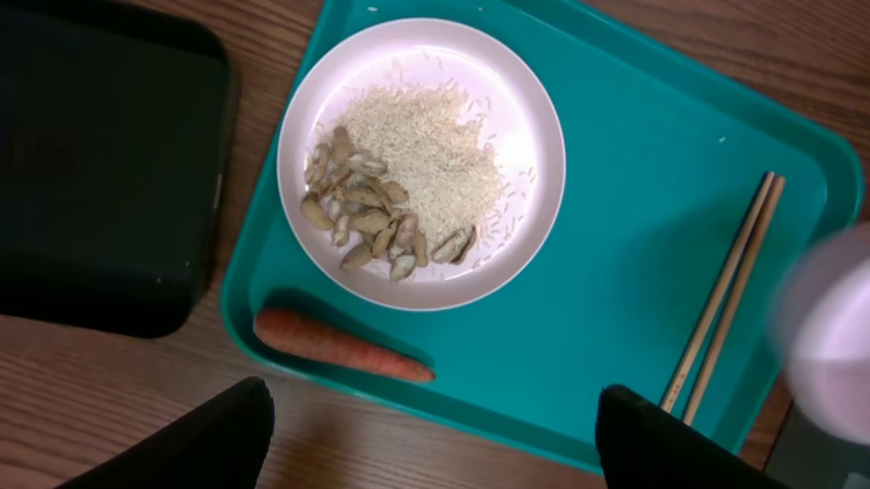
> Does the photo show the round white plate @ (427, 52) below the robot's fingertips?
Nope.
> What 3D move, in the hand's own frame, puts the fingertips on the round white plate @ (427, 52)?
Go 1 cm left, 6 cm up and 24 cm forward.
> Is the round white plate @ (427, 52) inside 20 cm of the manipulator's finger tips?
Nope
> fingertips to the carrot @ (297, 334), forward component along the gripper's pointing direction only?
About 16 cm.
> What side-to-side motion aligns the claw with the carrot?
For the carrot: 9 cm left.
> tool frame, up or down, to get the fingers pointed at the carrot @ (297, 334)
For pointing at the carrot @ (297, 334), the required vertical shift in the gripper frame is down.
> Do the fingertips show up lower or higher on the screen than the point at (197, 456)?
The fingertips are higher in the shot.
